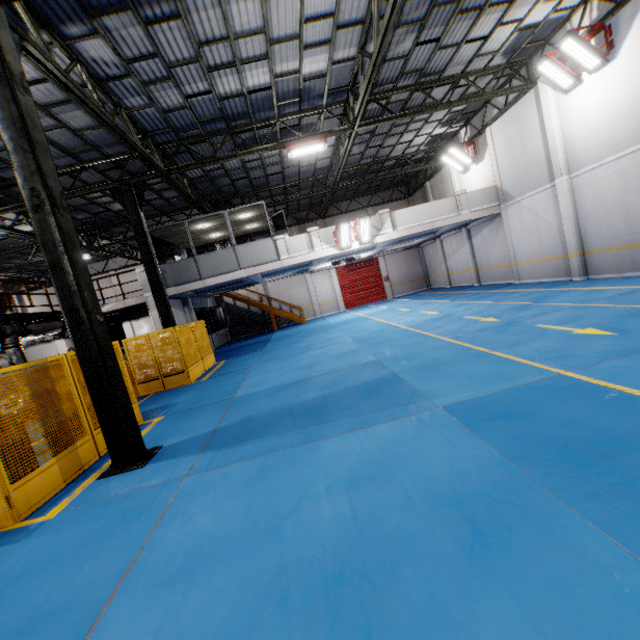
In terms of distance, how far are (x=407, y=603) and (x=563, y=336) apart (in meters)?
6.79

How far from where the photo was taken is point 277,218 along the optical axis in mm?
28233

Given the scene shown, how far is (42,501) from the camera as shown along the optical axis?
5265mm

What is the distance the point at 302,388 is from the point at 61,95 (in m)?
10.4

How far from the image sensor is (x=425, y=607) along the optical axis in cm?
217

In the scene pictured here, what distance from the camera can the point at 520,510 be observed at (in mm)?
2771

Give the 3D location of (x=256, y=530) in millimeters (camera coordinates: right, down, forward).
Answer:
(-651, 2147, 3350)

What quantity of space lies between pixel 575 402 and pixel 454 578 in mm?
3119

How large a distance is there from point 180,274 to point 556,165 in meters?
17.0

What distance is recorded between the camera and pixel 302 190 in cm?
2319

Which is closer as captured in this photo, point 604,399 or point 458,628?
point 458,628

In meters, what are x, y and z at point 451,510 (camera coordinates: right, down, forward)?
(1.18, 1.71, 2.96)

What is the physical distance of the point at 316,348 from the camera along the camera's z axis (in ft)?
43.6

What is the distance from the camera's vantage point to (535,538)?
2.48 metres

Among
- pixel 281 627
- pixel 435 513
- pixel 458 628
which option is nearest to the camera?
pixel 458 628

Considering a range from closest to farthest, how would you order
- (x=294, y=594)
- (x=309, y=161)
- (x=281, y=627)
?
(x=281, y=627) → (x=294, y=594) → (x=309, y=161)

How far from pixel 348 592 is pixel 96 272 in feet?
105

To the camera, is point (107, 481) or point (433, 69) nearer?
point (107, 481)

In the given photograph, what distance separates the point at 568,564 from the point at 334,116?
1475 cm

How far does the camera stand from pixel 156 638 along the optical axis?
7.97ft

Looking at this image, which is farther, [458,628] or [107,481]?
[107,481]

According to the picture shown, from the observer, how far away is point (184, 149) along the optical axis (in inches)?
541

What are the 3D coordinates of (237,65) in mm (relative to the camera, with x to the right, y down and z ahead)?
(-2408, -7398, 9805)
